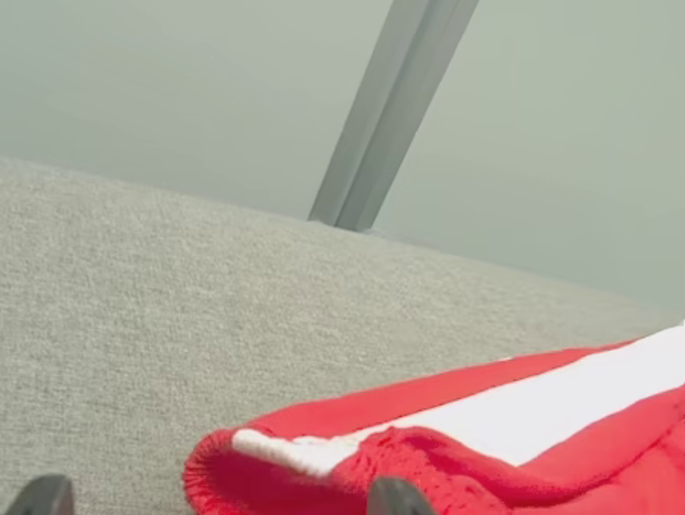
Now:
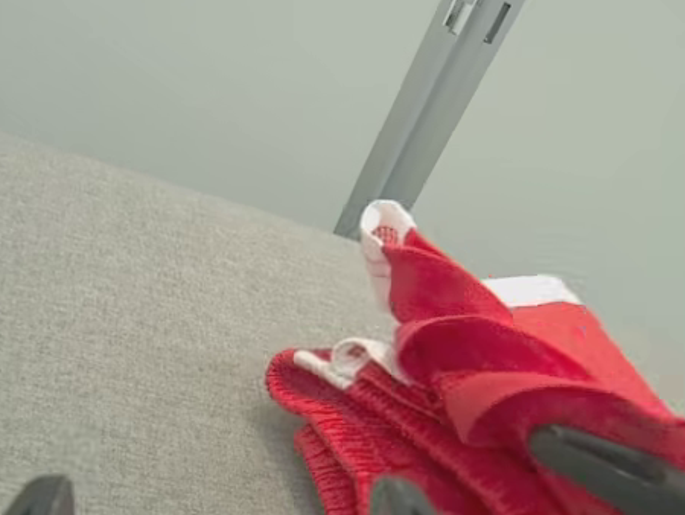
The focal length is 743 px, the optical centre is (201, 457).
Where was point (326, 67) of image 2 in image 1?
[293, 21]
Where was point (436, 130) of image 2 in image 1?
[419, 83]
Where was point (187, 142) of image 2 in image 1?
[143, 117]
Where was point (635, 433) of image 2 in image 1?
moved
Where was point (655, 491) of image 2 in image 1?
moved
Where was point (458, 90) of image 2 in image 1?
[442, 37]
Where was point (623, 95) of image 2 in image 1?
[623, 30]
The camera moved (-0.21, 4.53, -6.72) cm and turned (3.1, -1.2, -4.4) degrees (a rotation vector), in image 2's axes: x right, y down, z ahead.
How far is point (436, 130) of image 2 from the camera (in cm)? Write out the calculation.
Same point in image 1: (419, 83)
Lens distortion: small
Without the rotation = (419, 83) rotated by (-3.1, 1.2, 4.4) degrees = (457, 148)
Disparity in x = 457 − 436 = 21 px
Pixels from centre = 457 − 201 = 256 px
Depth = (focal length × move right − pixels from centre × move ahead) ÷ disparity = (743 × (-0.21) − 256 × (-6.72)) ÷ 21 = (-156.03 − (-1720.32)) ÷ 21 = 1564.29 ÷ 21 = 74.5 cm
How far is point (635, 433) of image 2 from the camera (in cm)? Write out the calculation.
Same point in image 1: it moved, so can't triangulate
Depth ≈ 17.3 cm
